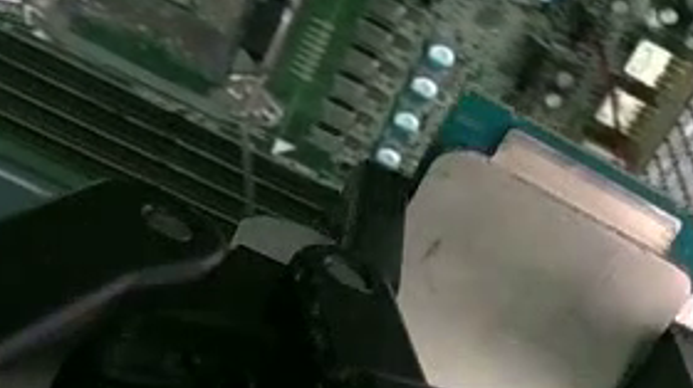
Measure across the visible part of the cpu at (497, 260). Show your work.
Physical size ≈ 4.3 cm
Edge pixels: (409, 196), (637, 362)
Size in pixels = √((637 − 409)² + (362 − 196)²) = 282 px
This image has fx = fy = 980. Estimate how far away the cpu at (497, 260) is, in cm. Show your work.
Distance from the camera = focal length × physical size / size in pixels = 980 × 4.3 / 282 = 14.9 cm
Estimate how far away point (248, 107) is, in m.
0.345
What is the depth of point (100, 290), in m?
0.093
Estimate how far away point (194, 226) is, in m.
0.110
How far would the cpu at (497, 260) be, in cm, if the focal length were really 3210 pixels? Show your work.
Distance from the camera = focal length × physical size / size in pixels = 3210 × 4.3 / 282 = 48.9 cm
